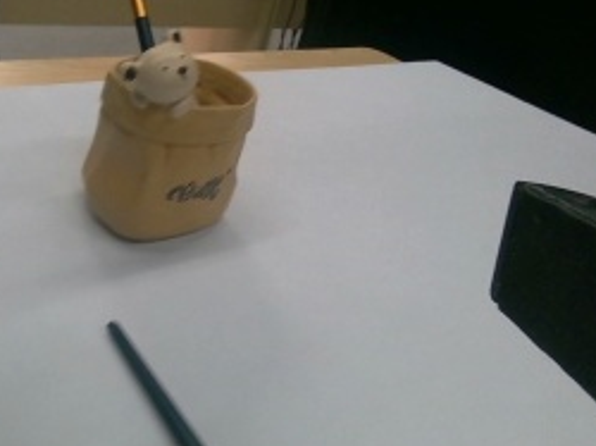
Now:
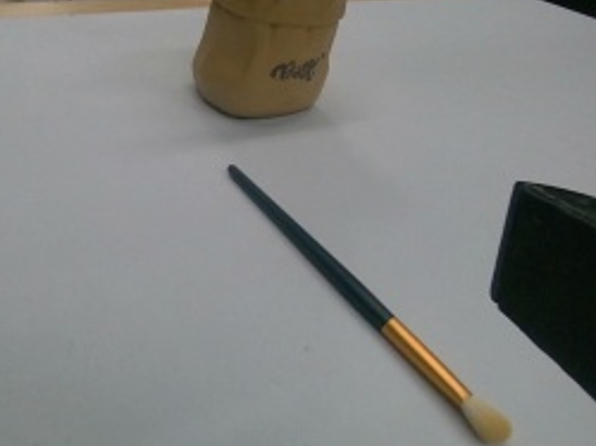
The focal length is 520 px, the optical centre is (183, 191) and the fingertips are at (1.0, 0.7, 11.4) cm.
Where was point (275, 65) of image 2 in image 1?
[171, 188]
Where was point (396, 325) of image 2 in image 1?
out of view
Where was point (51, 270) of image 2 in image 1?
out of view
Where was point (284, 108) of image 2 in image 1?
[185, 229]
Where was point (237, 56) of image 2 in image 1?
[128, 175]
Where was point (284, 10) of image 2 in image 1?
[180, 130]
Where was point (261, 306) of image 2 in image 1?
out of view
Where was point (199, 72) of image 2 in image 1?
[89, 184]
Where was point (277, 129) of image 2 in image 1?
[176, 256]
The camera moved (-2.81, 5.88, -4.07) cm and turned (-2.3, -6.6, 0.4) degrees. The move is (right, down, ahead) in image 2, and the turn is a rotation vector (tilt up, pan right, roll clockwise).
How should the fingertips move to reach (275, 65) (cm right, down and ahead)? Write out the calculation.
In image 1: (171, 188)
Lens distortion: small
Without the rotation = (171, 188) rotated by (2.3, 6.6, -0.4) degrees = (231, 167)
Disparity in y = 167 - 65 = 102 px
Pixels from centre = 167 - 191 = -24 px
Depth = (focal length × move down - pixels from centre × move ahead) / disparity = (520 × 5.88 - (-24) × (-4.07)) / 102 = (3057.6 - 97.68) / 102 = 2959.92 / 102 = 29.0 cm
Right of the camera = (x - centre x) × depth / focal length = (275 - 183) × 29.0 / 520 = 5.1 cm
Down from the camera = (y - centre y) × depth / focal length = (65 - 191) × 29.0 / 520 = -7.0 cm
From the fingertips = (right, down, depth) - fingertips = (5.1, -7.0, 29.0) - (1.0, 0.7, 11.4) = (4.1, -7.7, 17.6) cm
Would the fingertips close on that exact spot? no
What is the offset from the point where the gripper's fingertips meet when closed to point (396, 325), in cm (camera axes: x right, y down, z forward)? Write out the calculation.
In image 1: out of view, so can't triangulate
Depth by eye ≈ 18.6 cm
Right of the camera = (x - centre x) × depth / focal length = (396 - 183) × 18.6 / 520 = 7.6 cm
Down from the camera = (y - centre y) × depth / focal length = (325 - 191) × 18.6 / 520 = 4.8 cm
From the fingertips = (right, down, depth) - fingertips = (7.6, 4.8, 18.6) - (1.0, 0.7, 11.4) = (6.6, 4.1, 7.2) cm
Would the fingertips close on that exact spot? no
